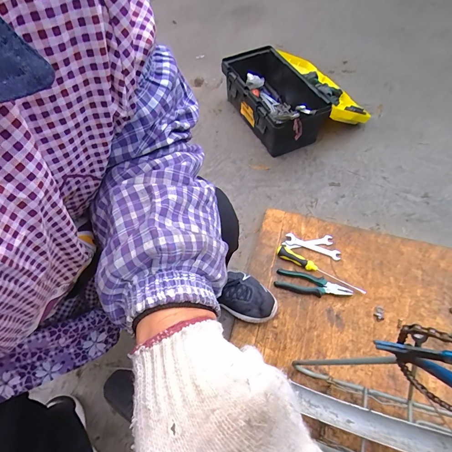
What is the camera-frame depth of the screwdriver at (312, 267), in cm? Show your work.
Opposite edges: (279, 245), (363, 293)
Physical size across the view ≈ 26.6 cm
Size in the image = √((363 − 279)² + (293 − 245)²) = 97 px
Focal length ≈ 290 px
Distance = focal length × physical size / size in the image = 290 × 26.6 / 97 = 79.5 cm
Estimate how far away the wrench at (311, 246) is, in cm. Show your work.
Opposite edges: (282, 242), (341, 257)
Physical size across the view ≈ 17.5 cm
Size in the image = √((341 − 282)² + (257 − 242)²) = 61 px
Distance = focal length × physical size / size in the image = 290 × 17.5 / 61 = 83.2 cm
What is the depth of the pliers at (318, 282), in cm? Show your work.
Opposite edges: (277, 273), (353, 291)
Physical size across the view ≈ 20.8 cm
Size in the image = √((353 − 277)² + (291 − 273)²) = 78 px
Distance = focal length × physical size / size in the image = 290 × 20.8 / 78 = 77.3 cm
